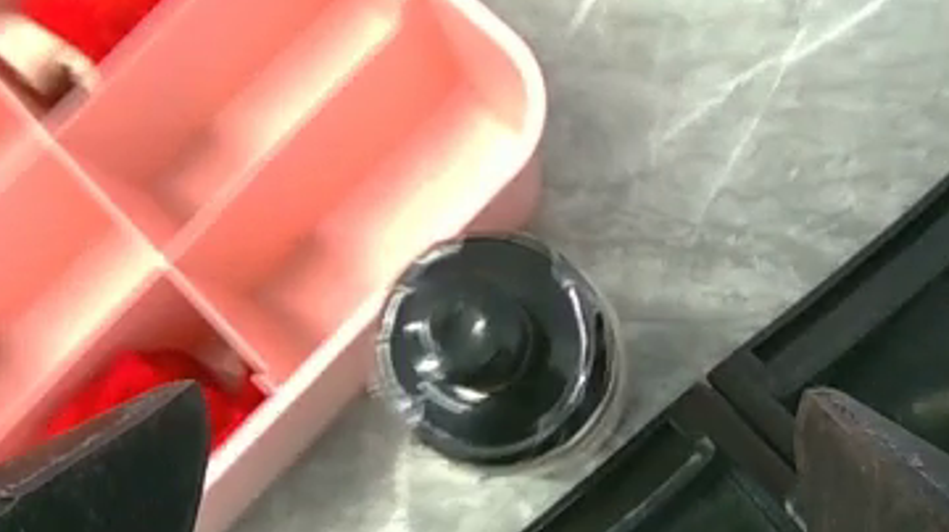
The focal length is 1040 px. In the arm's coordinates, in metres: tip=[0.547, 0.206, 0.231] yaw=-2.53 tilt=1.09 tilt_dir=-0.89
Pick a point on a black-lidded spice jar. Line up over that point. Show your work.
Black-lidded spice jar: pixel (496, 338)
Going straight down, the gripper lands at: (571, 448)
Gap right in the image ~ -0.012 m
Gap up in the image ~ 0.021 m
Image right, in the arm's axes = (cos(yaw), sin(yaw)) = (cos(-2.53), sin(-2.53)) = (-0.819, -0.574)
Image up, in the arm's axes = (-sin(yaw), cos(yaw)) = (0.574, -0.819)
Move = gap right * image right + gap up * image up = -0.012 * (-0.819, -0.574) + 0.021 * (0.574, -0.819) = (0.022, -0.010) m
New position = tip + move = (0.547, 0.206) + (0.022, -0.010) = (0.569, 0.196) m
Length of the move = sqrt(0.022**2 + (-0.010)**2) = 0.024 m
Lined up to begin with (within 0.02 m)? 0.024 >= 0.02, so no
